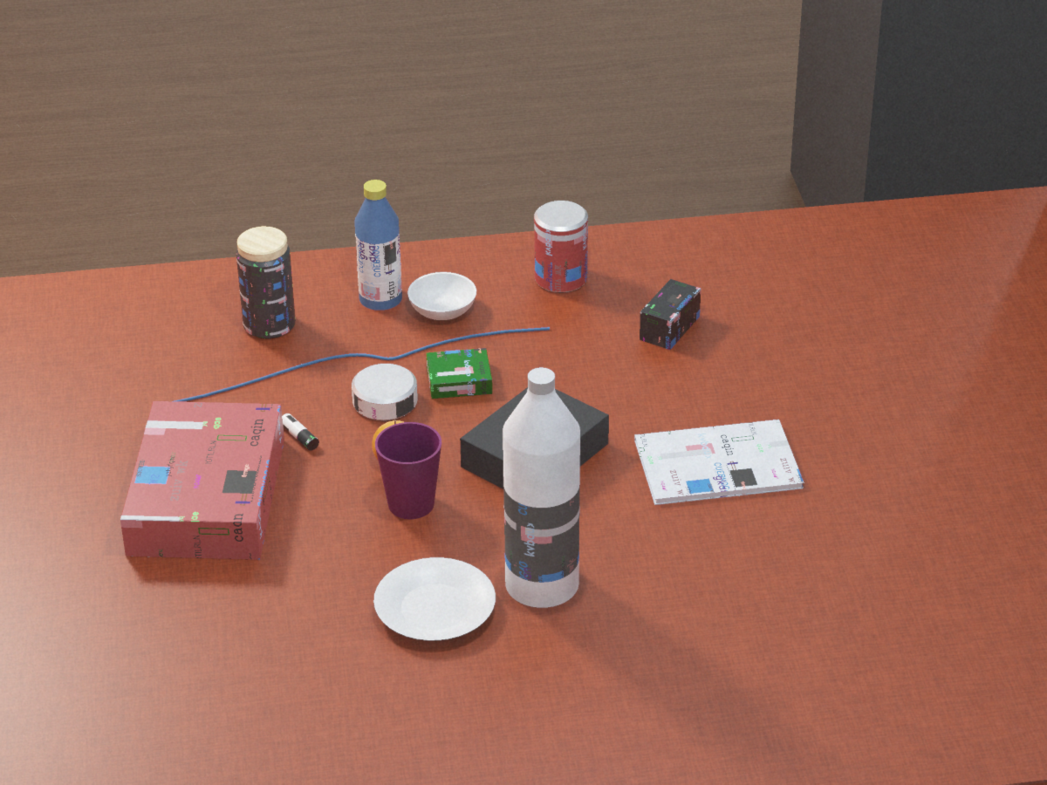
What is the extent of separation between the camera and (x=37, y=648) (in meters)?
2.808

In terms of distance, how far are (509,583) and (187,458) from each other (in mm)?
442

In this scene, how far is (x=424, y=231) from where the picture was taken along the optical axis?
15.362ft

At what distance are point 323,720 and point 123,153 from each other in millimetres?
2438

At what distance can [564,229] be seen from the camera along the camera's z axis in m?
3.296

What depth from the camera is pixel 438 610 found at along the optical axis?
2.847 meters

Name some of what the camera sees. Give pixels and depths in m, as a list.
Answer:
- box (670,314): 3.238 m
- can (561,246): 3.311 m

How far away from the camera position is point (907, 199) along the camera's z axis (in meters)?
3.544

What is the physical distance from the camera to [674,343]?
10.705 ft

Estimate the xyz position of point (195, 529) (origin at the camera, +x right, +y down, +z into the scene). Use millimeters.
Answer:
(-394, 165, 2902)

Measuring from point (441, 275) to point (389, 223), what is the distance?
5.08 inches

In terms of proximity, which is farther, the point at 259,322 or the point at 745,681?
the point at 259,322

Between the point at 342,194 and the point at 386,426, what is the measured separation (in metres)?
1.809

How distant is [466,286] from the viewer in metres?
3.339

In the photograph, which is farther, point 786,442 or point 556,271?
point 556,271

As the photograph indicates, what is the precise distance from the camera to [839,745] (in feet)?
8.779

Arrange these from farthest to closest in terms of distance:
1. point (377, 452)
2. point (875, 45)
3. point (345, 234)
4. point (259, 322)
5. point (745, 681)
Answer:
point (345, 234), point (875, 45), point (259, 322), point (377, 452), point (745, 681)

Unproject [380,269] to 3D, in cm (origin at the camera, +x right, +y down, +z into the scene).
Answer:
(-19.4, -16.7, 329.3)
